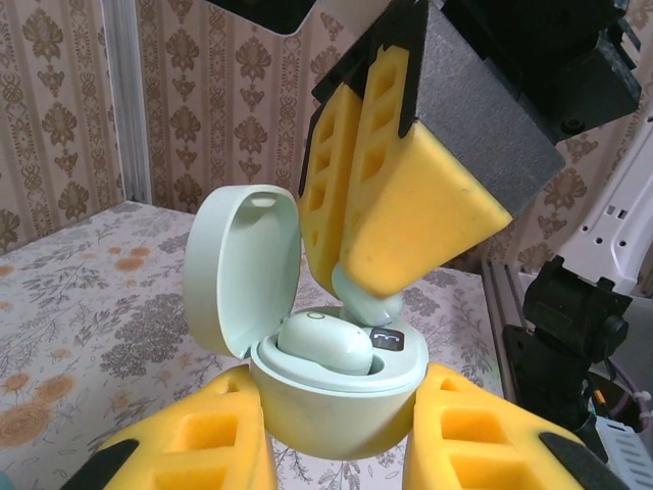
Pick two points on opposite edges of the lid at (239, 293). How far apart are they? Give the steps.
True size: about 3.6 cm
Edges: (235, 356), (248, 186)
Size in the image = sqrt((248 - 235)^2 + (356 - 186)^2) = 170 px
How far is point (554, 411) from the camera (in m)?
0.41
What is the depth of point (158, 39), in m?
0.73
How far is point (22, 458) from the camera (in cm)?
31.6
